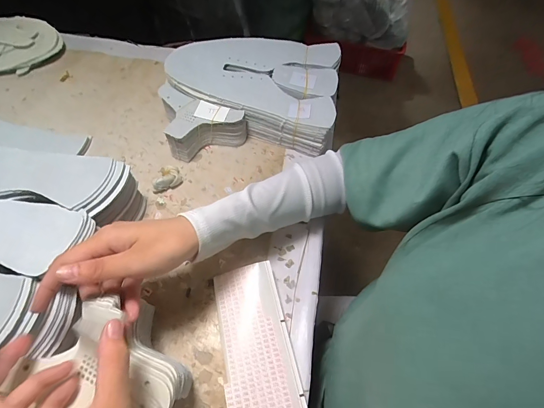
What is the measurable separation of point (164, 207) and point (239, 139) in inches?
5.71

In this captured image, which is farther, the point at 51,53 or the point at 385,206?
the point at 51,53

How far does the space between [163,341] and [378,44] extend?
1929mm

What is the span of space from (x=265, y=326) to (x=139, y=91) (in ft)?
1.447

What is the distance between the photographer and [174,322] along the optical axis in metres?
0.340

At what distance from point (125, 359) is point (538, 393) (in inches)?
8.95

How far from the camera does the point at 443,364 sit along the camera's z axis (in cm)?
19.0

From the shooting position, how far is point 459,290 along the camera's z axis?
19.8 centimetres

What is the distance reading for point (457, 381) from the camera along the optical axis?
0.181 m

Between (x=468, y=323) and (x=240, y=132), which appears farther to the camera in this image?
(x=240, y=132)

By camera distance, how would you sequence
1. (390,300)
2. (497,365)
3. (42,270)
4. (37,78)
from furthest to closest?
(37,78), (42,270), (390,300), (497,365)

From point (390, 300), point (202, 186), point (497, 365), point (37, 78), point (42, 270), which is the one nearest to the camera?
point (497, 365)

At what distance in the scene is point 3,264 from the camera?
0.280m

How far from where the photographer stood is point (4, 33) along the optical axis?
0.556 metres

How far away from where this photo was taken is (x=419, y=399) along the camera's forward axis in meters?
0.196

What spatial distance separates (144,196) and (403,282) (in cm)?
33.1

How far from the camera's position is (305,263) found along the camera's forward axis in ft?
1.250

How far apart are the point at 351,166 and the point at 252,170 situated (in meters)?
0.153

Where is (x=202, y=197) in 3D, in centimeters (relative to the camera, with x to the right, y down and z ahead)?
(-9.3, -0.9, 42.7)

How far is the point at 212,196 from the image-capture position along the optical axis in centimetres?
42.8

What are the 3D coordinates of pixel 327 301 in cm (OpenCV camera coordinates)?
(10.1, 17.6, 56.9)

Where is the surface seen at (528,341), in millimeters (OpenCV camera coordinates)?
(130, 69, 159)
